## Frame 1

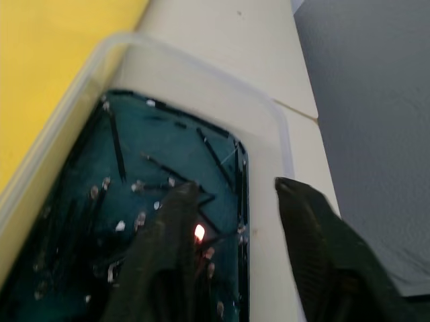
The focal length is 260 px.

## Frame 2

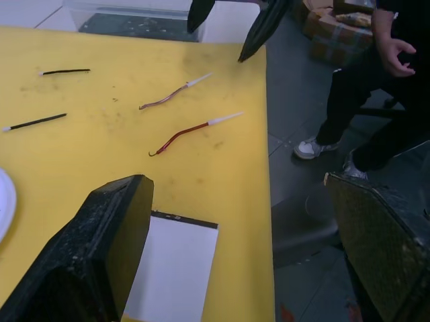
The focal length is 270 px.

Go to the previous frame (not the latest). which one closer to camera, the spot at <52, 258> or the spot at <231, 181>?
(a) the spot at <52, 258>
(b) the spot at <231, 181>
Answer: (a)
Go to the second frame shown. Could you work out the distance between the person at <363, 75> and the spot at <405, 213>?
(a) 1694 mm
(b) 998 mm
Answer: (b)
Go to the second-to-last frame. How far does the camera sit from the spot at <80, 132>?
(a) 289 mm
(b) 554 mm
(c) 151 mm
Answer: (c)
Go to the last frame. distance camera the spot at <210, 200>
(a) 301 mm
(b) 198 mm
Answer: (b)
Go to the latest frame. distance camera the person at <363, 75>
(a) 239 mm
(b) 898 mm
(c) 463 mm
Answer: (b)
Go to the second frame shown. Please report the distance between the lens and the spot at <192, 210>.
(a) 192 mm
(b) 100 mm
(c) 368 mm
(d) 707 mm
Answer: (a)
